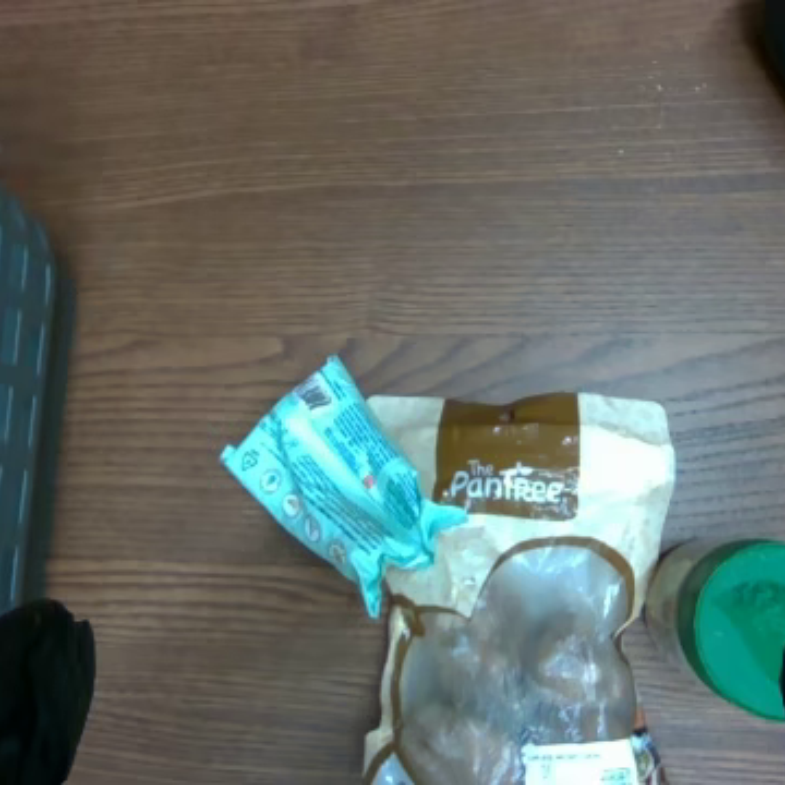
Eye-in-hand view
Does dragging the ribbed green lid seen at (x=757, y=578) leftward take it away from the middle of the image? No.
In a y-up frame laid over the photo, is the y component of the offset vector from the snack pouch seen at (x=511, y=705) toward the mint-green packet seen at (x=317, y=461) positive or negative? Positive.
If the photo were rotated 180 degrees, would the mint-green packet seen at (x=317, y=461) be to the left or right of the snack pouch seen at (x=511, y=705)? Right.
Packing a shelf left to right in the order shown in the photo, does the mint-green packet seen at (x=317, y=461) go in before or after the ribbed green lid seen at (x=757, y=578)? Before.
